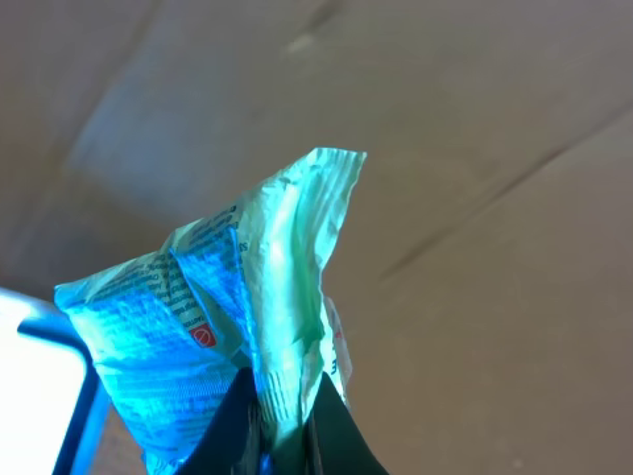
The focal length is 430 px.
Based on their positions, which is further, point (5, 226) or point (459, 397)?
point (459, 397)

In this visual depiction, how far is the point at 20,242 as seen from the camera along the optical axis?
0.658 feet

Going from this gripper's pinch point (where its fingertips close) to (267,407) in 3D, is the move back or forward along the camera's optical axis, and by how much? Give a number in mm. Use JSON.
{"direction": "back", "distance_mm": 19}

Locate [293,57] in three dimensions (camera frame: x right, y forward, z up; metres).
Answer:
(-0.008, 0.145, 0.061)

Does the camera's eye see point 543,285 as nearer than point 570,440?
Yes

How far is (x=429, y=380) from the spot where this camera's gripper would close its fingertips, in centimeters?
16.6

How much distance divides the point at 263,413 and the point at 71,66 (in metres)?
0.145

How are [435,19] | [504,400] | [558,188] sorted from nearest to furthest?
[435,19] < [558,188] < [504,400]

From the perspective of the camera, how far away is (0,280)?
215mm

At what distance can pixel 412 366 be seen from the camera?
23.3 centimetres

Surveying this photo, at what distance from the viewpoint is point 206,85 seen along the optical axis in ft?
0.499

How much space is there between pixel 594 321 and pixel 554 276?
37mm

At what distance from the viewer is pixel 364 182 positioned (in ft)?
0.559

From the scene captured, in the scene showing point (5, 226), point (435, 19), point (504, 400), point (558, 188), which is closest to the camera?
point (435, 19)

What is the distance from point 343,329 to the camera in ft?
0.724

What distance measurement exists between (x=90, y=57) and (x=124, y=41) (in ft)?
0.050

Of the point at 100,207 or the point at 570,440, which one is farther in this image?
the point at 570,440

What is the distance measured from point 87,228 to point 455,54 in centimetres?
17.1

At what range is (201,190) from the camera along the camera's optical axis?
17.7 cm

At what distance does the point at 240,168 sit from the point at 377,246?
0.067m

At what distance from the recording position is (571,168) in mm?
164

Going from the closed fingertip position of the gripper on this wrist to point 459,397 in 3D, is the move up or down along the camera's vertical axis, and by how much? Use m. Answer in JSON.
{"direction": "down", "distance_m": 0.056}

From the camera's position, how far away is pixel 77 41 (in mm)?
147

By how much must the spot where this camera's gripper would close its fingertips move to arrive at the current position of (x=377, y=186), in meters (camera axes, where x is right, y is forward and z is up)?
(0.030, 0.077, 0.055)

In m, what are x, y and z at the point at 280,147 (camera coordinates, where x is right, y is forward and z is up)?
(-0.014, 0.164, 0.035)

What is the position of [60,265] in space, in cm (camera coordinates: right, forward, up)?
(-13.0, 20.8, -1.4)
